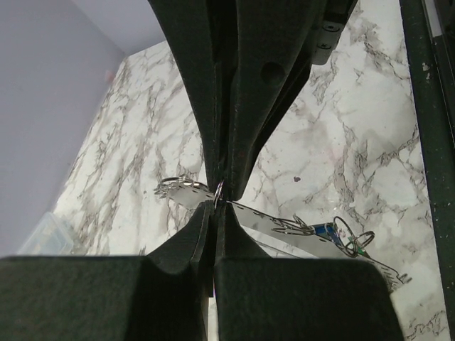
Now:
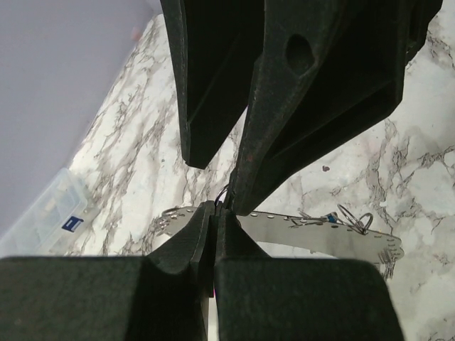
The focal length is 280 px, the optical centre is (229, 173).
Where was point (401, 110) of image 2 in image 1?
[356, 117]
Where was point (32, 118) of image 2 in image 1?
[12, 167]
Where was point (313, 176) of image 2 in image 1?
[287, 187]
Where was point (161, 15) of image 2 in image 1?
[132, 55]
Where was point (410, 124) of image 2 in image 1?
[366, 128]
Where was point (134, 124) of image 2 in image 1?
[114, 161]
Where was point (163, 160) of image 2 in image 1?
[145, 191]
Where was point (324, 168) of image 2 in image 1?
[295, 179]
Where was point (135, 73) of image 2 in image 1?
[111, 112]
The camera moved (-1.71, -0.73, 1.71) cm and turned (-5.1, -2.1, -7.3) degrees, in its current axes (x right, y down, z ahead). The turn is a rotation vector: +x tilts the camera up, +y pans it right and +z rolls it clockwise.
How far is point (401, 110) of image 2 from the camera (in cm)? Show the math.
In image 1: (356, 117)
Lens distortion: small
With the camera's turn undone = (356, 117) rotated by (5.1, 2.1, 7.3) degrees = (379, 107)
Parallax in x = 379 - 401 = -22 px
Pixels from centre = 379 - 229 = 150 px
Depth = (focal length · move right - pixels from centre · move ahead) / parallax = (280 · (-1.71) - 150 · 1.71) / (-22) = (-478.8 - 256.5) / (-22) = -735.3 / (-22) = 33.4 cm
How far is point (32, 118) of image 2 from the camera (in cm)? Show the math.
In image 1: (12, 167)
Lens distortion: small
With the camera's turn undone = (12, 167) rotated by (5.1, 2.1, 7.3) degrees = (30, 116)
Parallax in x = 30 - 32 = -2 px, too small to triangulate
Depth by eye ≈ 57.6 cm
